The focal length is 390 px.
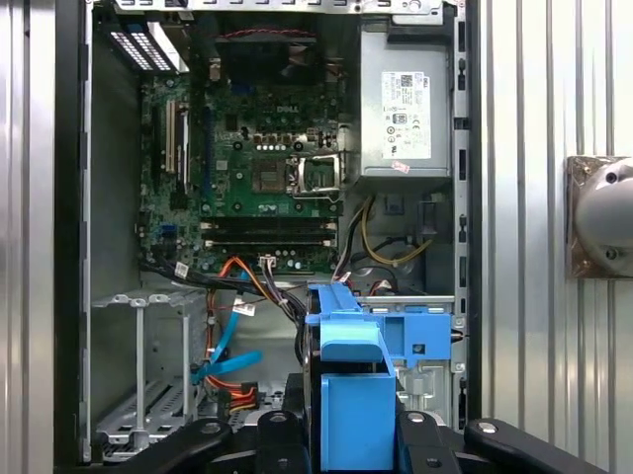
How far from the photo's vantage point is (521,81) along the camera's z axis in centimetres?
51.0

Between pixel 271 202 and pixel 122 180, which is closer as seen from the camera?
pixel 122 180

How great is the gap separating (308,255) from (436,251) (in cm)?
15.2

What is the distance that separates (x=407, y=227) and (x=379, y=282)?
103 mm

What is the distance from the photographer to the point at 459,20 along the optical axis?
13.30 inches

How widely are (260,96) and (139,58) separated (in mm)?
141

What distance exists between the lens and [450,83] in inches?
13.44

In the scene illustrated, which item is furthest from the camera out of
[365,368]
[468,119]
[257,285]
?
[257,285]

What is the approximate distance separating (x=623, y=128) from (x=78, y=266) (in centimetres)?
65.5

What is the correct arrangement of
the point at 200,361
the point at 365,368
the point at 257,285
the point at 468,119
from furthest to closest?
1. the point at 257,285
2. the point at 200,361
3. the point at 468,119
4. the point at 365,368

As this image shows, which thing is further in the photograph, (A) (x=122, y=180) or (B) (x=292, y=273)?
(B) (x=292, y=273)

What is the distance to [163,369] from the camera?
492 millimetres

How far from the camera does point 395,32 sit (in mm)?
336

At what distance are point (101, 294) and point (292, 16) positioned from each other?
302mm

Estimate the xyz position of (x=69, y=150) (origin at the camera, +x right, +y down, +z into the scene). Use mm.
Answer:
(-203, -76, 323)

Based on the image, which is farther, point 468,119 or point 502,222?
point 502,222

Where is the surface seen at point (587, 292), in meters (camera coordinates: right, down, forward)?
(0.358, 0.067, 0.509)

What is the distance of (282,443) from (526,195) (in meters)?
0.511

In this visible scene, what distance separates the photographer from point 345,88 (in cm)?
46.2

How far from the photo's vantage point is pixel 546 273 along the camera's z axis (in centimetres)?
50.8

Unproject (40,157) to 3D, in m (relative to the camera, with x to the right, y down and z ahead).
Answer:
(-0.351, -0.108, 0.498)

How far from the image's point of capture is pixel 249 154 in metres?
0.483

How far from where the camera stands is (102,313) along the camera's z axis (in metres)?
0.401
